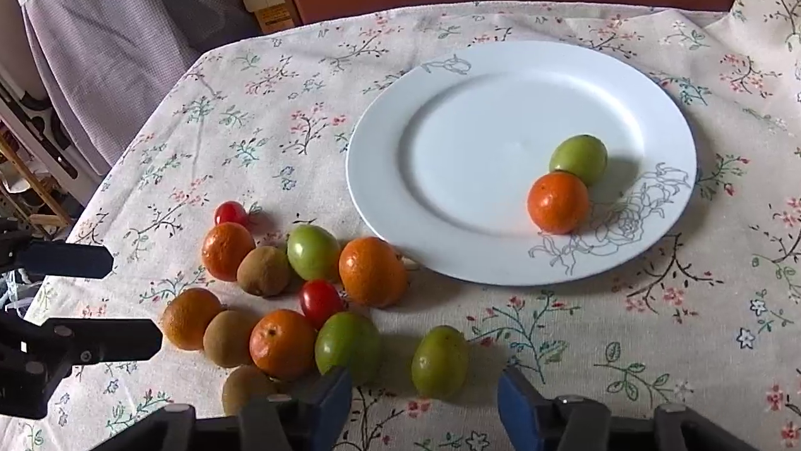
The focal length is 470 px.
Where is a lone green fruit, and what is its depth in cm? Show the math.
Position in the image: (439, 360)
Opposite edges: (436, 398), (444, 325)
Size in pixels = sqrt((444 - 436)**2 + (398 - 325)**2) = 73 px
Actual size ~ 3.0 cm
Depth = focal length * actual size / size in pixels = 470 * 3.0 / 73 = 19.3 cm
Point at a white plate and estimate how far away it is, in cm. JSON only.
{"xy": [461, 220], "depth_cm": 24.2}
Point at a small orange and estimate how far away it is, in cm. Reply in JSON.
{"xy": [557, 203], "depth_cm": 21.0}
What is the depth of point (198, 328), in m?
0.216
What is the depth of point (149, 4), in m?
0.461
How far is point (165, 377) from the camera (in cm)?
22.6
